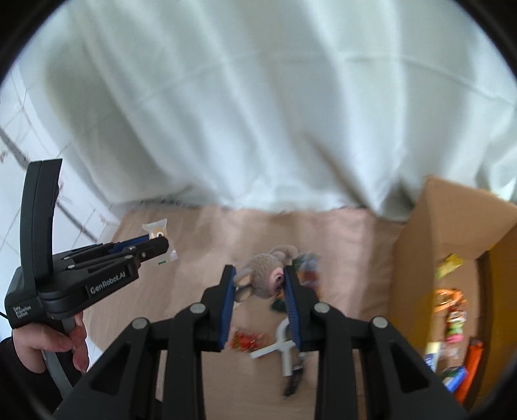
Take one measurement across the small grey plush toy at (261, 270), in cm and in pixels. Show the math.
True size ≈ 2.6 cm
Edges: (251, 259), (280, 289)
Size in the image = √((280 - 251)² + (289 - 259)²) = 42 px
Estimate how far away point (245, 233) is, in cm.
37.1
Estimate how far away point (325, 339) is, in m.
0.058
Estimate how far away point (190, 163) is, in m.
0.331
